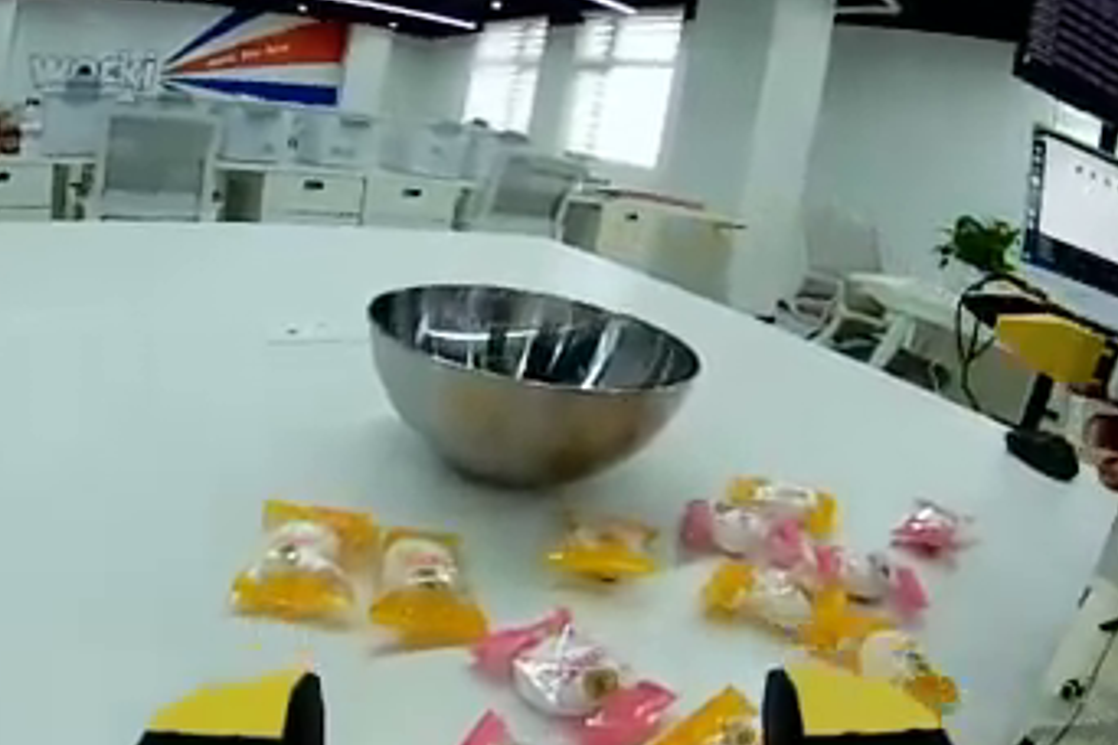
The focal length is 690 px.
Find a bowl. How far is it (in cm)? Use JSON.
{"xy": [534, 387], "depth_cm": 31.9}
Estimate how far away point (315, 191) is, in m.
2.42
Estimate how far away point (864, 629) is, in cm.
28.9
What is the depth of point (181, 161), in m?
2.06
